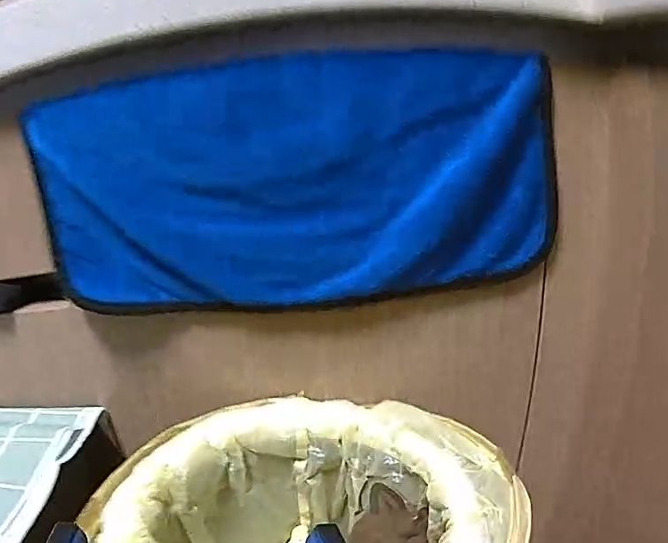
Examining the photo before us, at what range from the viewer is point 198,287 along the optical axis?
0.38m

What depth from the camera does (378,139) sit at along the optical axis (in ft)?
1.15

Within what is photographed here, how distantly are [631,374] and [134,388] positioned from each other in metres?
0.38

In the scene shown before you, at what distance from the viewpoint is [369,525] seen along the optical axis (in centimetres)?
38.7

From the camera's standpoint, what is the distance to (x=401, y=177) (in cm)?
35.6

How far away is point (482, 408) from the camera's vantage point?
419 millimetres

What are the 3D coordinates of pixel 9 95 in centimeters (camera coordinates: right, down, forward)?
(-22.4, -14.3, 33.8)

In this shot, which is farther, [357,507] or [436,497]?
[357,507]

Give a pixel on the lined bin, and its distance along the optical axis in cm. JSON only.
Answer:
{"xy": [481, 494], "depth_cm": 29.5}

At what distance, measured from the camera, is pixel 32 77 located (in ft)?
1.10

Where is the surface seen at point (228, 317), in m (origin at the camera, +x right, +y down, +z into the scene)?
(-0.077, 0.034, 0.395)

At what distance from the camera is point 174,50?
33.5 cm

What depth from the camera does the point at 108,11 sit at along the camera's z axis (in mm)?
304

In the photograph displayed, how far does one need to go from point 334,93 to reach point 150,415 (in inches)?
11.41

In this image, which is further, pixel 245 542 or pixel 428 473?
pixel 245 542

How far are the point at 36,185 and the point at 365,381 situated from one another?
0.28 meters

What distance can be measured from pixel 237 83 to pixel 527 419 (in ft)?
1.09

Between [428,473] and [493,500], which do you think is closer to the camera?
[493,500]
